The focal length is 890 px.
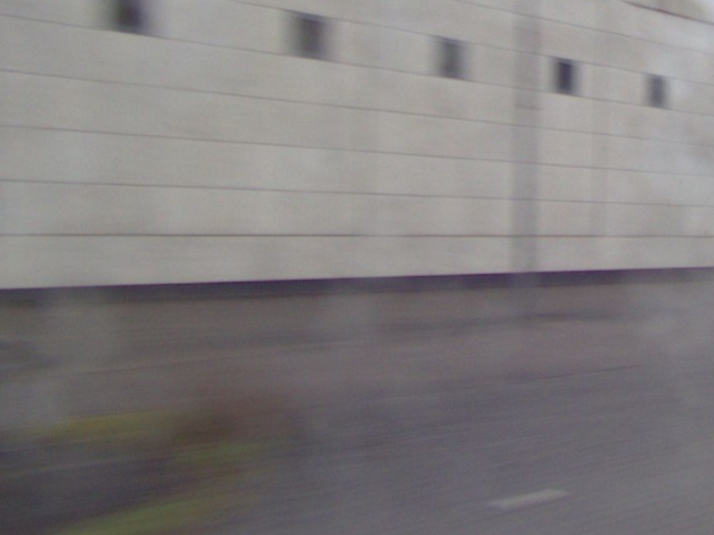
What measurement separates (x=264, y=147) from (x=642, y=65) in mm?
7591

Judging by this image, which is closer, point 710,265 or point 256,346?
point 256,346

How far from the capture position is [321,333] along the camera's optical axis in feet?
30.0

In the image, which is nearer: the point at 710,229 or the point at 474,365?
the point at 474,365

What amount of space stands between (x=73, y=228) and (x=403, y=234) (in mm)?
4520

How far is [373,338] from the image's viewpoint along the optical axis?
8864mm

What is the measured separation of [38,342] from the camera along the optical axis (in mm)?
8483

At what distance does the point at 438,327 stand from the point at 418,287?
3.97 m

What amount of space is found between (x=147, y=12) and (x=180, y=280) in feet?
10.6

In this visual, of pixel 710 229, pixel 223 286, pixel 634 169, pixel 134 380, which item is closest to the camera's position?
pixel 134 380

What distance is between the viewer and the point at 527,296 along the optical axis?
12.6 metres

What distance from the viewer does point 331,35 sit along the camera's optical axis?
12.8m

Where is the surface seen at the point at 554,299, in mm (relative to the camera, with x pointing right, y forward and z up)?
(2778, 12264, -442)

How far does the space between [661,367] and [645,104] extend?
31.6 feet

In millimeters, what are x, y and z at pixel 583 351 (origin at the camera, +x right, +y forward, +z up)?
(2158, 8263, -781)

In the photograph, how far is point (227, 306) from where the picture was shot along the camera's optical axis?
10.9 meters

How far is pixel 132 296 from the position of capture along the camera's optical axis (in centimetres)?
1173

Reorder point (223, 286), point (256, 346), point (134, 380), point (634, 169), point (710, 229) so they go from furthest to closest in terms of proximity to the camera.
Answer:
point (710, 229) → point (634, 169) → point (223, 286) → point (256, 346) → point (134, 380)

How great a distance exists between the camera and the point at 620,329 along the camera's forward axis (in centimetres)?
973

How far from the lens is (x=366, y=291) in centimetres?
1302

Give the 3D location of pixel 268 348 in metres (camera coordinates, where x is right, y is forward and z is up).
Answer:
(-0.75, 8.30, -0.70)

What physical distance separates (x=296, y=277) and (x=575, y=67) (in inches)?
244

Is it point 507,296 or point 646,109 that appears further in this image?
point 646,109
